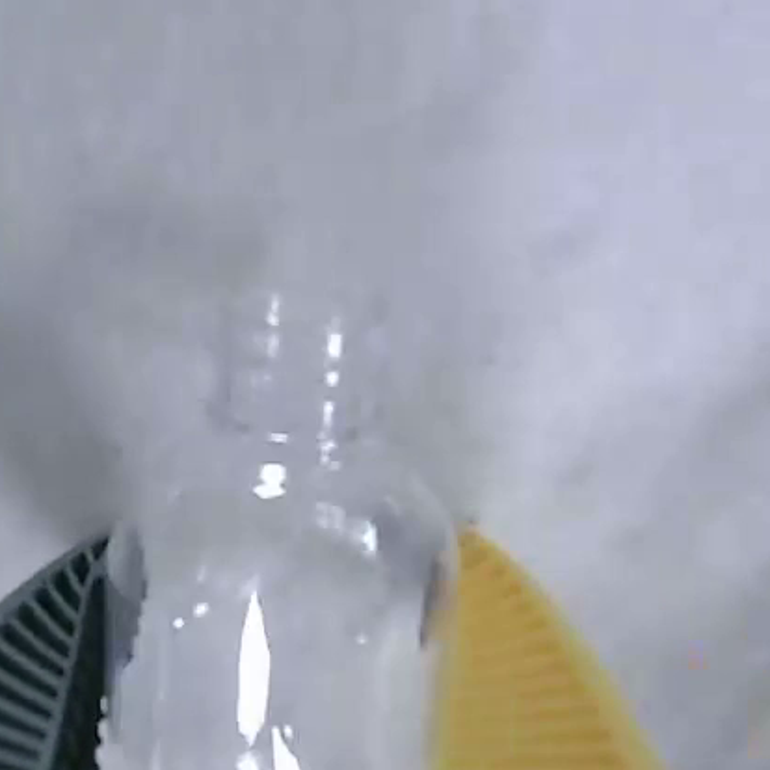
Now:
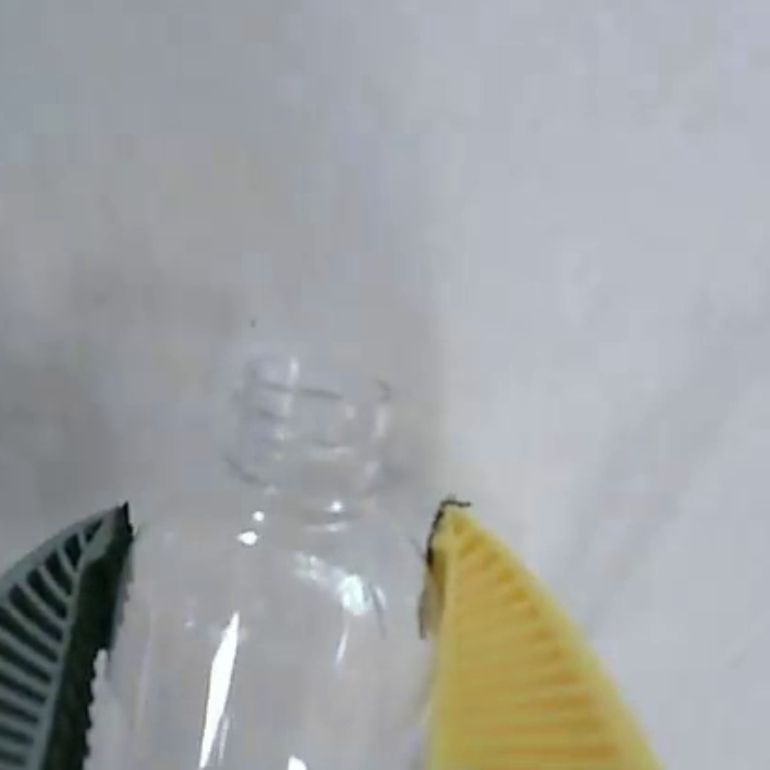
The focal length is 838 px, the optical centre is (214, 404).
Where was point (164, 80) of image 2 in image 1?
out of view
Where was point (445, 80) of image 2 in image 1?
out of view
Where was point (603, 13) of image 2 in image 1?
out of view
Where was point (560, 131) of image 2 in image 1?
out of view
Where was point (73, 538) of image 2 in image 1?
on the gripper
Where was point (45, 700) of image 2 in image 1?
on the gripper
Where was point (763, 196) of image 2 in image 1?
out of view
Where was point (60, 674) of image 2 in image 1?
on the gripper
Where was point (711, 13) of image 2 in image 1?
out of view
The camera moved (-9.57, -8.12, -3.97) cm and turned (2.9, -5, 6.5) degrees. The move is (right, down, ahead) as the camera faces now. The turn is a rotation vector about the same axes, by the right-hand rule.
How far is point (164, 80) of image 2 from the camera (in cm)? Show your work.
Match in image 1: out of view, so can't triangulate
Depth ≈ 11.3 cm
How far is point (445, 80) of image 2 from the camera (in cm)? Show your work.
Match in image 1: out of view, so can't triangulate
Depth ≈ 11.2 cm
